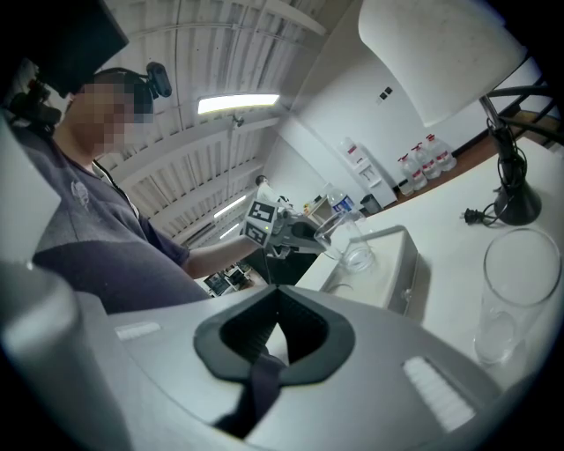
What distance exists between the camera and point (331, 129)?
6.592ft

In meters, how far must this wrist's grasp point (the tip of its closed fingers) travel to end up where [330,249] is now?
0.16

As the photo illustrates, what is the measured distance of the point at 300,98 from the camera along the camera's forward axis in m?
1.96

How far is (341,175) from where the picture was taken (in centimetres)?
232.8

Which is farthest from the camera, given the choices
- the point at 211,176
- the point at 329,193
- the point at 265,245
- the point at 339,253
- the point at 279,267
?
the point at 211,176

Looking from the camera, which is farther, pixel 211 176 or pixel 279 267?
pixel 211 176

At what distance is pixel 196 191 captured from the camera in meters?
2.79

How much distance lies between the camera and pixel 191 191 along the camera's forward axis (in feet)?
9.01

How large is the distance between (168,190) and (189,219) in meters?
1.53

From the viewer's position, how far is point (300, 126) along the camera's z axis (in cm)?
225.3

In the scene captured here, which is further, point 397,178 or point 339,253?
point 397,178

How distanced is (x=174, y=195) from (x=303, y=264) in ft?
9.84

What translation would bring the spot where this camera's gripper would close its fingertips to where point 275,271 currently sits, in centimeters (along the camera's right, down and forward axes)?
(-3.0, 34.0, 87.5)

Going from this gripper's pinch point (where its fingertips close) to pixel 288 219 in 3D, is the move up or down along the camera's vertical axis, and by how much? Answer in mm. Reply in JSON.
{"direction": "up", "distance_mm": 56}

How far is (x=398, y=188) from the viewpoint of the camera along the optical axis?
1.79 m

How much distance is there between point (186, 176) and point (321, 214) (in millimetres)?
3300

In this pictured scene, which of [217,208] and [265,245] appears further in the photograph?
[217,208]

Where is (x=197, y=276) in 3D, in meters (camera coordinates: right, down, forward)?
(-0.240, 0.161, 0.333)

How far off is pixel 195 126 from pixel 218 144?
0.73 m

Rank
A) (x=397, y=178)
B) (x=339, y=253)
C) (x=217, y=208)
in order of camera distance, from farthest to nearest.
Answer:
(x=217, y=208), (x=397, y=178), (x=339, y=253)

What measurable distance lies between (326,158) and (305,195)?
124.8cm

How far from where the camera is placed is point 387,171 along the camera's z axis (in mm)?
1790

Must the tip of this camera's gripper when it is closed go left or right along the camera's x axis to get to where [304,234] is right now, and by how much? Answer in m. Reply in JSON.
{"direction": "right", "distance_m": 0.066}

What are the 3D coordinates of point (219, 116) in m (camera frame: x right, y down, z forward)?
(-0.972, -1.681, 1.701)

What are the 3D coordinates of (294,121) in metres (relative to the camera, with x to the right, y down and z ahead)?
(0.287, -1.966, 2.241)

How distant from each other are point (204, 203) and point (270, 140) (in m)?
2.49

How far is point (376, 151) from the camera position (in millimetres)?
1737
